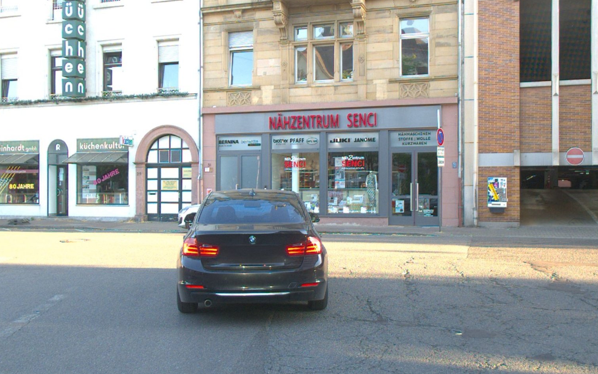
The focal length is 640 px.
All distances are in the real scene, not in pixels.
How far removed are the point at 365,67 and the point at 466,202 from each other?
6288 mm

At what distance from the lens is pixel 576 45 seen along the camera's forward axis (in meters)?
31.7

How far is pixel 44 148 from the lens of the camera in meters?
29.4

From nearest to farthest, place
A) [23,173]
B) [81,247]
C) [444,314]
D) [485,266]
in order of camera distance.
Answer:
[444,314] < [485,266] < [81,247] < [23,173]

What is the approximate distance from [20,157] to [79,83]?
4761 millimetres

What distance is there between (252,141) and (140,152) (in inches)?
205

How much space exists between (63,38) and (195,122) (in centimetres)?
774

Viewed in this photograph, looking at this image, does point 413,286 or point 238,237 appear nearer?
point 238,237

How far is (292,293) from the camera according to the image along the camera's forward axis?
6.72 meters

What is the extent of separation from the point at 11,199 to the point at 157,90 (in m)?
9.13

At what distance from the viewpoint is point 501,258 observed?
12502 millimetres

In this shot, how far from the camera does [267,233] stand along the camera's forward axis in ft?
22.3

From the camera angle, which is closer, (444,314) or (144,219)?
(444,314)

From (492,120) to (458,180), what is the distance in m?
2.43

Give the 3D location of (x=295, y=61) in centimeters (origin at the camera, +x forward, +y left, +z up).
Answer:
(2588, 15, 487)

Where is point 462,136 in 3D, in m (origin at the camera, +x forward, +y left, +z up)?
(23.69, -6.09, 1.78)

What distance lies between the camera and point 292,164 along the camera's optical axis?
25792mm

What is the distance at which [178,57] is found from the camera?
27.6 metres

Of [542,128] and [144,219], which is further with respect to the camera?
[144,219]

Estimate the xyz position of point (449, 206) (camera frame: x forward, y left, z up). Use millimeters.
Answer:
(23794, -5642, -701)

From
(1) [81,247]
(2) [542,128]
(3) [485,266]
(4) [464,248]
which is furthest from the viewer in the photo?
(2) [542,128]

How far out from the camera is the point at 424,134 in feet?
79.4

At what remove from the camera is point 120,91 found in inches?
1359
